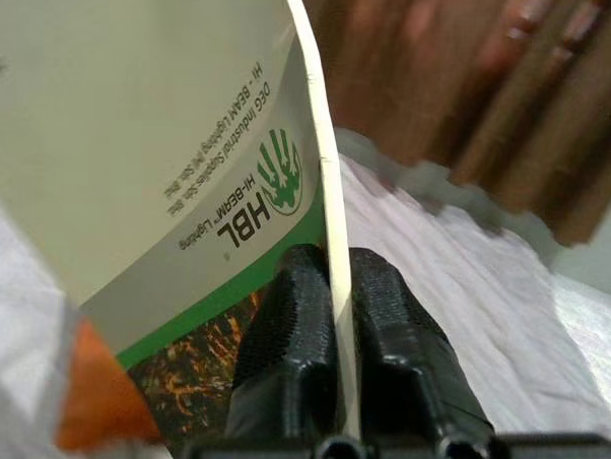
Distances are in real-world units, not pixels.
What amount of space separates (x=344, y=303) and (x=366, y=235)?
71.6cm

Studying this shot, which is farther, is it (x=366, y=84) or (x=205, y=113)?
(x=366, y=84)

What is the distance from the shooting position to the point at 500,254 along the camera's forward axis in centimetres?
90.1

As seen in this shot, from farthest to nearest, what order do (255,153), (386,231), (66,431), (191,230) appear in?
1. (386,231)
2. (66,431)
3. (191,230)
4. (255,153)

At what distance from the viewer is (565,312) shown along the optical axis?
863 millimetres

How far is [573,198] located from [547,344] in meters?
0.41

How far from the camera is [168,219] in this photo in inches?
5.87

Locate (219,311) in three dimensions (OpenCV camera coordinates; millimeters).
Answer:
(-30, 29, 142)

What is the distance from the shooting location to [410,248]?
79.3 centimetres

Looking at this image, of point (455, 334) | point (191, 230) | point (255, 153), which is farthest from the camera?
point (455, 334)

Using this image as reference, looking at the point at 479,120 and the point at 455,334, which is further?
the point at 479,120

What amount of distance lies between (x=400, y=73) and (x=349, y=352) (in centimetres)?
94.1

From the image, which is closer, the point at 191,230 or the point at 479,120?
the point at 191,230

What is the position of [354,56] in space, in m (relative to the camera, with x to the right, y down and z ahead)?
(0.113, -0.397, 0.940)

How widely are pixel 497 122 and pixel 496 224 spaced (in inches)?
10.68

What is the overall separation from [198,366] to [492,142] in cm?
89.9

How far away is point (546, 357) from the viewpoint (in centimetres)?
65.1

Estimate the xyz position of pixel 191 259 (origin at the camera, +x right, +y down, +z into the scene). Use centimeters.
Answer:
(-4.1, 1.1, 14.6)

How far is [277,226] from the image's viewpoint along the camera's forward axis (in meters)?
0.12

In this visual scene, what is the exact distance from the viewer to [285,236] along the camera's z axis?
0.11 meters

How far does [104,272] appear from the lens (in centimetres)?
17.5

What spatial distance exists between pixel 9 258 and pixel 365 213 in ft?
2.00

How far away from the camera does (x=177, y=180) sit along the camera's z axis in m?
0.14
